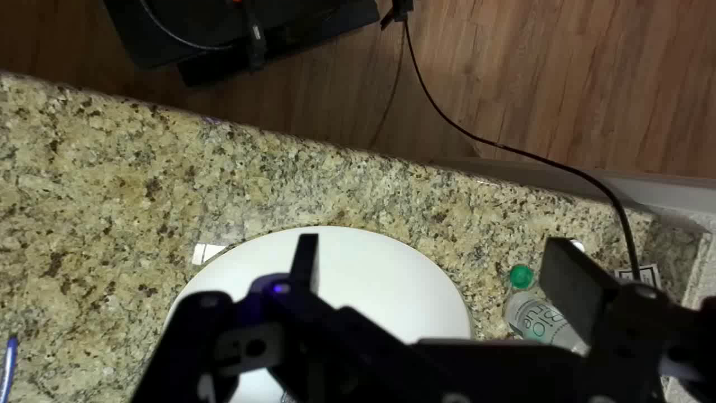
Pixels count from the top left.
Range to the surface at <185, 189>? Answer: 0.467 m
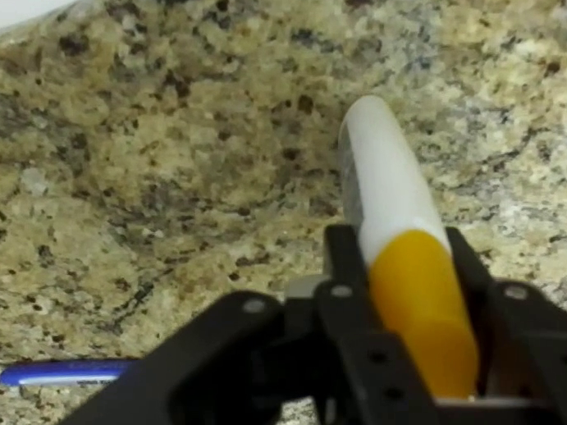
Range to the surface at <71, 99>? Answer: 0.209 m
